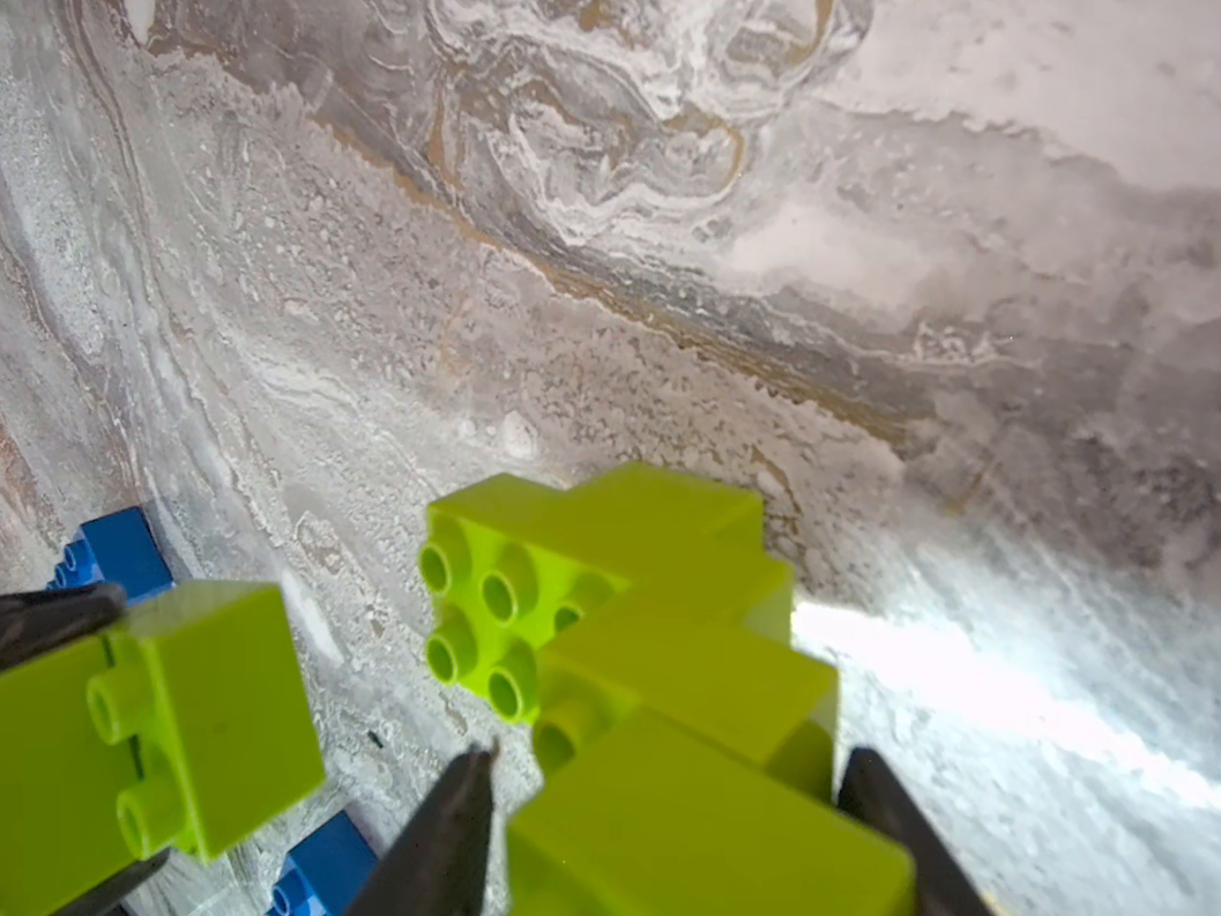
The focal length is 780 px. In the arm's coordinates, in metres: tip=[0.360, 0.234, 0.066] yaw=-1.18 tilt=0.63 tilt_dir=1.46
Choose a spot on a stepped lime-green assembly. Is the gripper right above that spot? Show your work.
Stepped lime-green assembly: at (684, 670)
Spot straight below the gripper: (823, 605)
Error right in the picture ≈ 0.002 m
Error up in the picture ≈ 0.016 m (measured parallel to the ground, though from here the point appears below the landing spot)
Picture right, in the arm's axes = (cos(yaw), sin(yaw)) = (cos(-1.18), sin(-1.18)) = (0.381, -0.925)
Picture up, in the arm's axes = (-sin(yaw), cos(yaw)) = (0.925, 0.381)
Move = error right × picture right + error up × picture up = 0.002 × (0.381, -0.925) + 0.016 × (0.925, 0.381) = (0.016, 0.004) m
Goal = tip + move = (0.360, 0.234) + (0.016, 0.004) = (0.376, 0.238) m
Distance to move = √(0.016² + 0.004²) = 0.016 m
Lined up (within 0.02 m)? 0.016 < 0.02, so yes
